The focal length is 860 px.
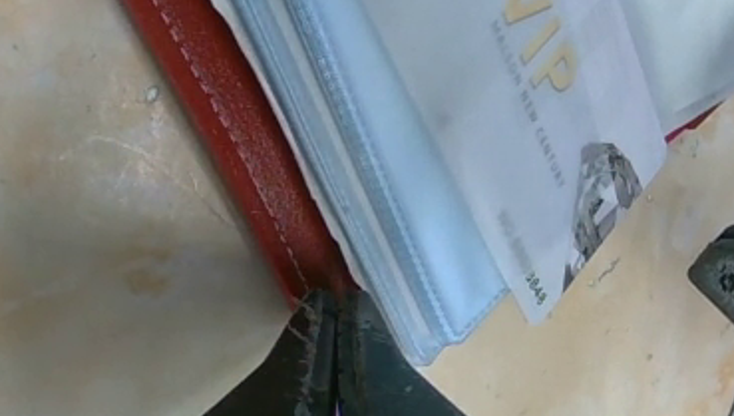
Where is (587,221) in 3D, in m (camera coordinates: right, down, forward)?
(0.045, 0.003, 0.176)

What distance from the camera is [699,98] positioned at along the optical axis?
0.190 meters

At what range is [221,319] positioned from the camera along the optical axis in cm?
14.4

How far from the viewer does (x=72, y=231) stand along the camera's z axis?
126 millimetres

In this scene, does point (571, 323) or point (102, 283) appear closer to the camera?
point (102, 283)

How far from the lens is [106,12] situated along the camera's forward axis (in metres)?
0.122

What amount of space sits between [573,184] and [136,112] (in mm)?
87

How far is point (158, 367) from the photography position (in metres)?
0.139

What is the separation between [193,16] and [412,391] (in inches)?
2.49

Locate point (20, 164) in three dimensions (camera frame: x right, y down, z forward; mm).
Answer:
(-49, -6, 119)

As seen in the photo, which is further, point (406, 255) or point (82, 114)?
point (406, 255)

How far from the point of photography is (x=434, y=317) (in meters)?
0.156

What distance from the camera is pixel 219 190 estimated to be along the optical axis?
0.456ft

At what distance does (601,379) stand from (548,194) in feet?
0.224

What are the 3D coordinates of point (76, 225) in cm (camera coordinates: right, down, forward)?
(-4.3, 0.3, 12.6)

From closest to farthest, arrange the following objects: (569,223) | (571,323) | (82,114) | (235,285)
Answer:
(82,114), (235,285), (569,223), (571,323)

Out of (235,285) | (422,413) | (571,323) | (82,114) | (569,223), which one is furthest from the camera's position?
(571,323)

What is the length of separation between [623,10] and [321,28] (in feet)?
0.244

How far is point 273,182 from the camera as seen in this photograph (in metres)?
0.140

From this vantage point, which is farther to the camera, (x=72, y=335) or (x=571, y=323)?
(x=571, y=323)

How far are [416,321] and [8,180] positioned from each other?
0.074 metres

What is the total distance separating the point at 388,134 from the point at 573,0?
0.159ft

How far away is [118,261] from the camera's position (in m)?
0.131
